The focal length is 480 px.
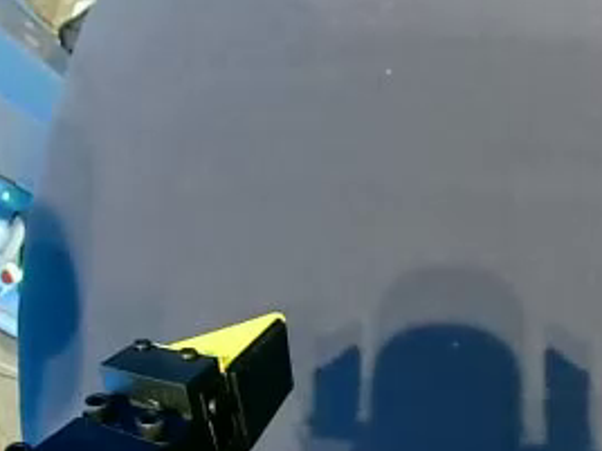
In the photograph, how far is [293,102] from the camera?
0.834 feet

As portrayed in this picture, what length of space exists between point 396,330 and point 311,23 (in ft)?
0.585

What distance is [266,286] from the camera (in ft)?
0.782

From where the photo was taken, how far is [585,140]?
200 millimetres

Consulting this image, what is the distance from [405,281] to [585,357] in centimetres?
9.2

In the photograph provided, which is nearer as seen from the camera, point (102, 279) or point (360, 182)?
point (360, 182)

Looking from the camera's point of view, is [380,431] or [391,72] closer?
[380,431]

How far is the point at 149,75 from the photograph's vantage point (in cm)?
29.3

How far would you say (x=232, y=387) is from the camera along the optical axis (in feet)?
0.296

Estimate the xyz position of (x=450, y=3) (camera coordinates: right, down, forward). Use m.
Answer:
(0.080, -0.127, 0.237)

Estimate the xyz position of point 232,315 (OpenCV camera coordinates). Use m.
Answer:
(-0.037, 0.046, 0.241)

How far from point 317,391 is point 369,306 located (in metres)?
0.050

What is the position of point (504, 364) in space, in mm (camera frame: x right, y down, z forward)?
(88, 66, 195)

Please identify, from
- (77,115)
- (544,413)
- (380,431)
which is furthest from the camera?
(77,115)

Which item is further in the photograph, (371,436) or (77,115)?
(77,115)

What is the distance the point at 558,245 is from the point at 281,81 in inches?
6.75

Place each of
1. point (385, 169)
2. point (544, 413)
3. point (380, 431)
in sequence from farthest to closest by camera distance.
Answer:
point (385, 169) → point (380, 431) → point (544, 413)

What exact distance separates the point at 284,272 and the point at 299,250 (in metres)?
0.014

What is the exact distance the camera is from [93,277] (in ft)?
0.904

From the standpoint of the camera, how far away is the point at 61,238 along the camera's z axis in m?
0.290

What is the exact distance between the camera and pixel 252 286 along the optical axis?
0.790 ft

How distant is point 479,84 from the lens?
0.223 metres

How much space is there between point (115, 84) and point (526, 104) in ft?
0.866
